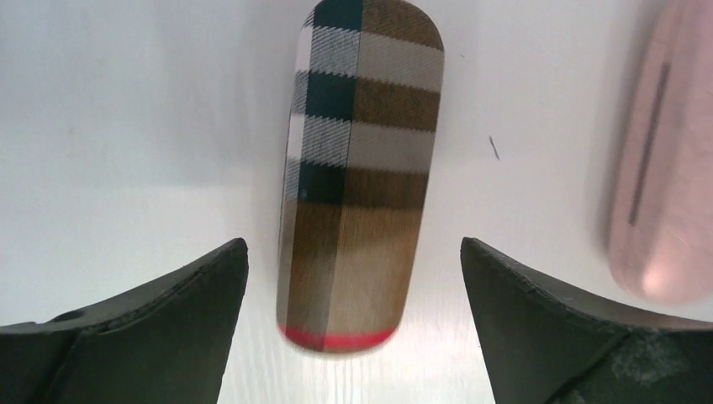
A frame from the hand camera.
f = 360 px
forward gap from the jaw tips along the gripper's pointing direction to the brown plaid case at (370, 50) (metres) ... 0.049
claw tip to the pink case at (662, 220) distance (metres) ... 0.143
